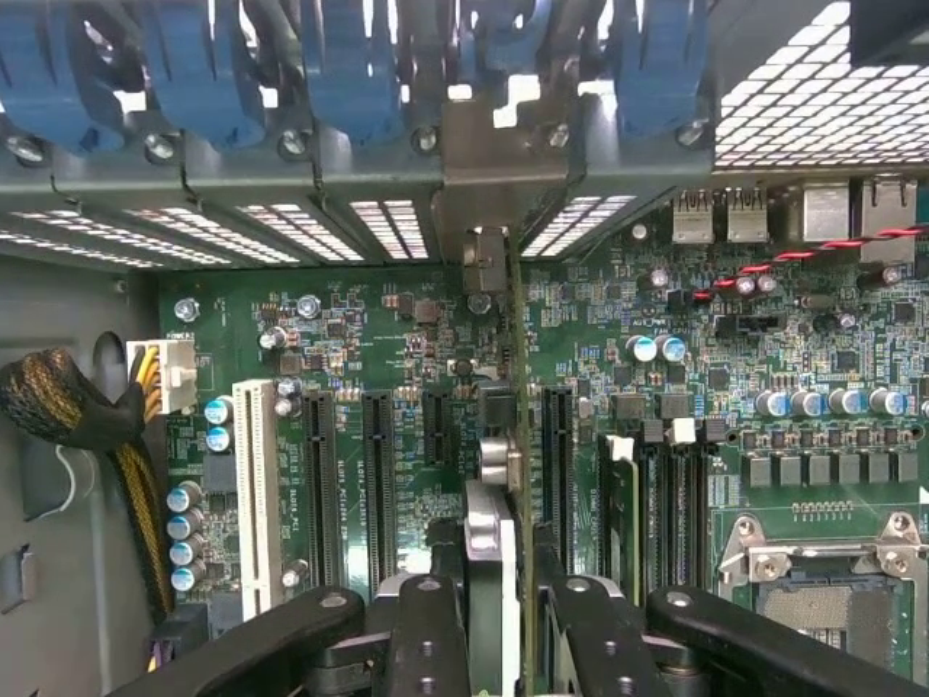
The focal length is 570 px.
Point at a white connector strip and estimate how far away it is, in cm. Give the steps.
Location: (253, 395)
Endpoints: (238, 501), (279, 499)
Size in pixels = sqrt((279 - 238)^2 + (501 - 499)^2) = 41 px
Real size: about 1.3 cm
Distance = focal length * real size / size in pixels = 570 * 1.3 / 41 = 18.1 cm
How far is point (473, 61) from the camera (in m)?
0.084
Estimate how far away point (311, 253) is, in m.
0.167
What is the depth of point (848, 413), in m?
0.195
